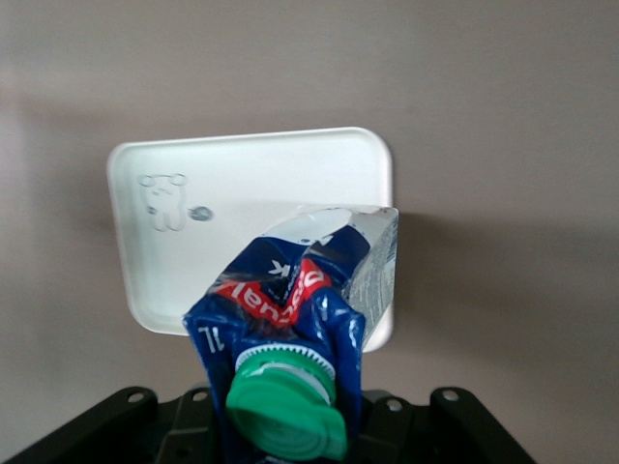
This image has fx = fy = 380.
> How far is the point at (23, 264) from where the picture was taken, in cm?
50.2
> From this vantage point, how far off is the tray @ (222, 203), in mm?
397
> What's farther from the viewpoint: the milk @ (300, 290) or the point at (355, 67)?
point at (355, 67)
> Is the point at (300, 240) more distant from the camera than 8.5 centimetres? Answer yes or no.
yes
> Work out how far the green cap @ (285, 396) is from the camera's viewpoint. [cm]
9.1
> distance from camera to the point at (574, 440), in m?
0.349
